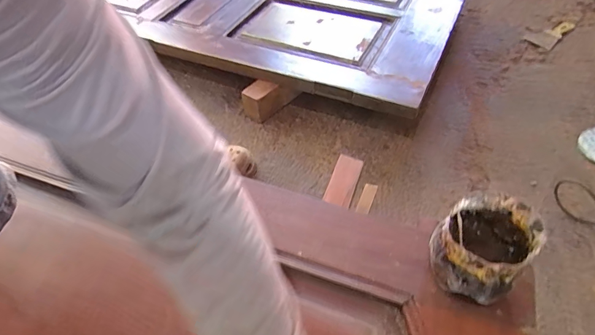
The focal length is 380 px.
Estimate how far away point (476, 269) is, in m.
0.359
